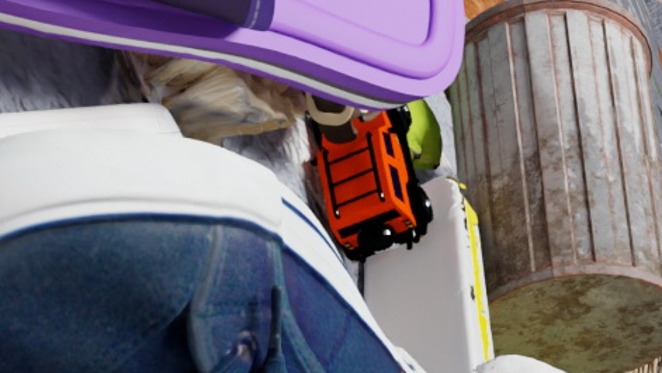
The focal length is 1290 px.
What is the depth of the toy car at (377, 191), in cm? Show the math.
Opposite edges: (327, 103), (362, 261)
True size ≈ 8.4 cm
Apparent size = √((362 - 327)² + (261 - 103)²) = 162 px
Depth = focal length · true size / apparent size = 1290 · 8.4 / 162 = 66.9 cm
